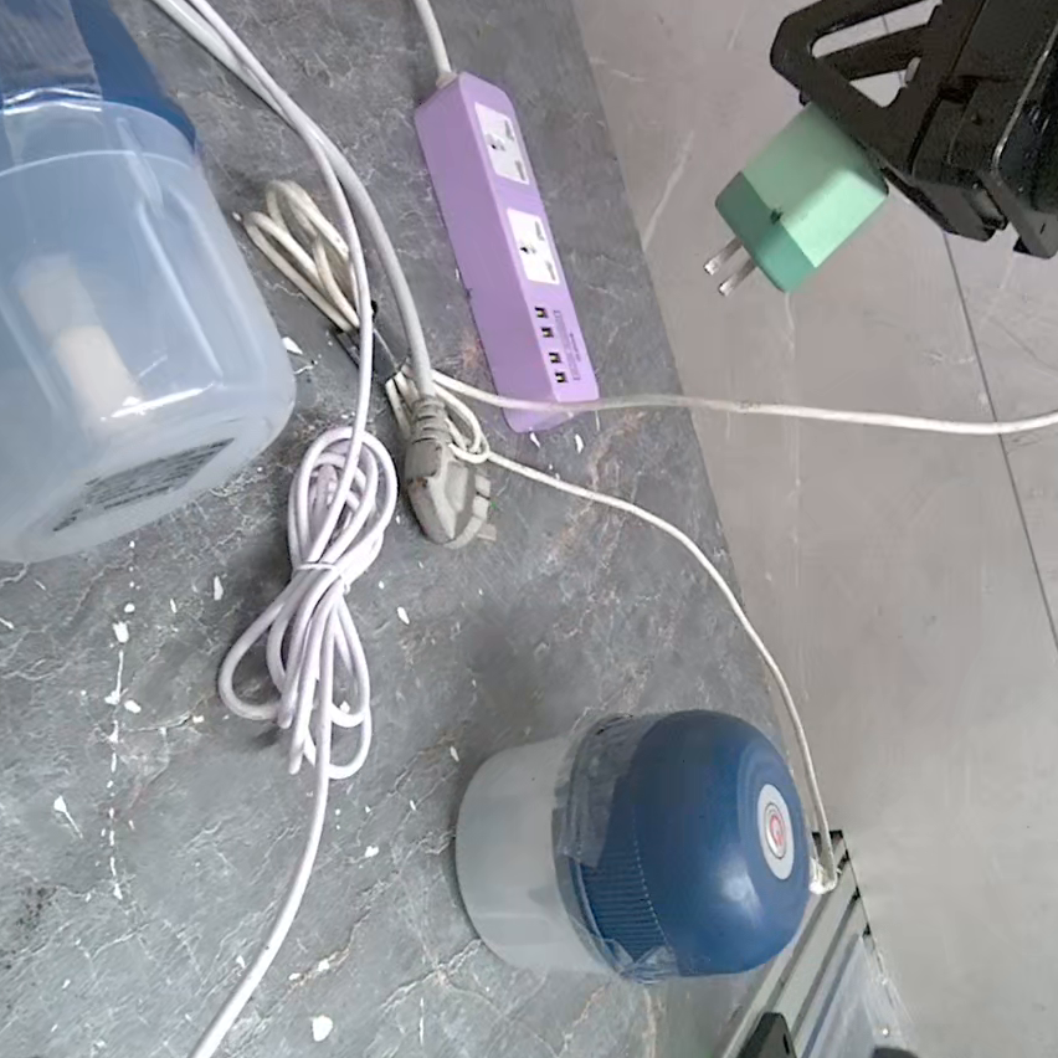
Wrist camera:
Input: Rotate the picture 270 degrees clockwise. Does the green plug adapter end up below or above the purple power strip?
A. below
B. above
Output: B.
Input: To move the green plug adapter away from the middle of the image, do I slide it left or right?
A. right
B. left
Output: A.
